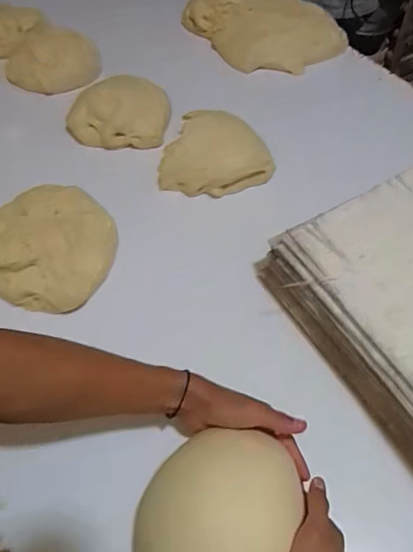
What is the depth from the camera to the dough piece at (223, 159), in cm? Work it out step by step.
Edges: (157, 168), (275, 168)
True size across the view ≈ 20.5 cm
Size in pixels = 275 − 157 = 118 px
Focal length ≈ 450 px
Depth = focal length × true size ÷ size in pixels = 450 × 20.5 ÷ 118 = 78.2 cm
